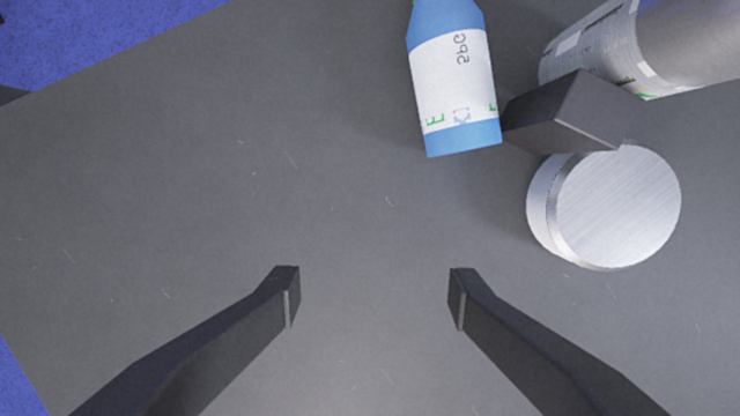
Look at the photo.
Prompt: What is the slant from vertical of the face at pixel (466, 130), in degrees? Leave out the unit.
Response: 82

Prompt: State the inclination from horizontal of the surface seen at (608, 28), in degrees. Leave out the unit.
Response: 90

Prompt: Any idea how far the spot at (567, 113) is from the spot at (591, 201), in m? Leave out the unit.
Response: 0.08

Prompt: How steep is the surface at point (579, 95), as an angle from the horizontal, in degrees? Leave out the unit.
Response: 0

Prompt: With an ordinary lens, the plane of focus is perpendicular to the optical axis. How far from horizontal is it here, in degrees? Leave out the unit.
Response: 8

